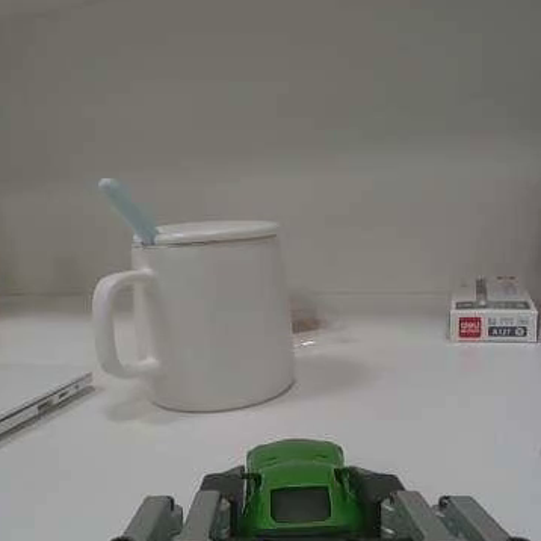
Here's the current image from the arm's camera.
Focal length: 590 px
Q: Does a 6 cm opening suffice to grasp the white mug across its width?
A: No
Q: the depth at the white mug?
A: About 30.4 cm
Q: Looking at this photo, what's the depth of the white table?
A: About 23.6 cm
